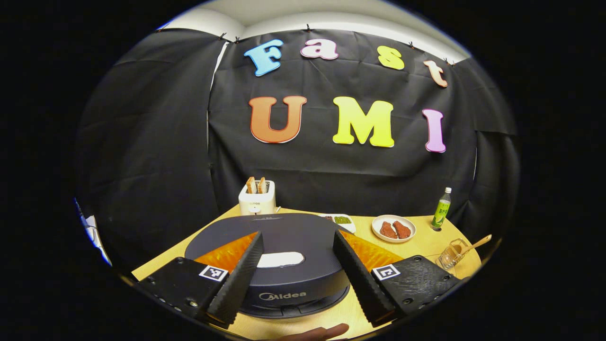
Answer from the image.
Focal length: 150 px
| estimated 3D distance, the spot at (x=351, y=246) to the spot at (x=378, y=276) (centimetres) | 5.2 |
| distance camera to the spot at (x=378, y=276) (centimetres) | 5.8 |
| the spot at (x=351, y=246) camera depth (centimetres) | 11.0 |
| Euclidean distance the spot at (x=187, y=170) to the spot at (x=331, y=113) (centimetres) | 86.5 |
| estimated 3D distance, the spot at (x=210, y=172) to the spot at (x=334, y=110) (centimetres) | 83.0 |
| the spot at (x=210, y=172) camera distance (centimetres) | 81.0 |
